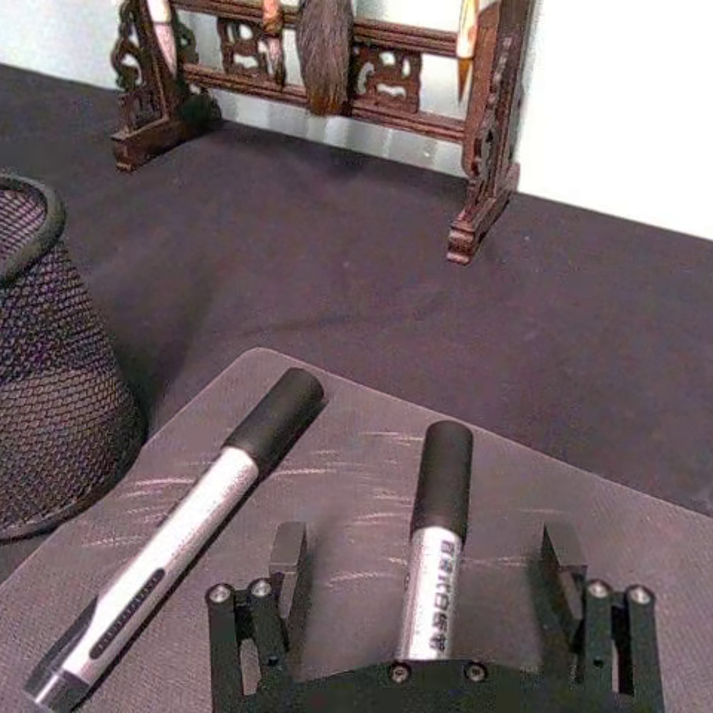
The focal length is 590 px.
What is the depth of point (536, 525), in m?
0.211
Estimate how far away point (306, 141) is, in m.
0.453
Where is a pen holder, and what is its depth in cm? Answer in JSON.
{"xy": [8, 373], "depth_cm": 16.9}
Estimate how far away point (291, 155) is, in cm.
43.4
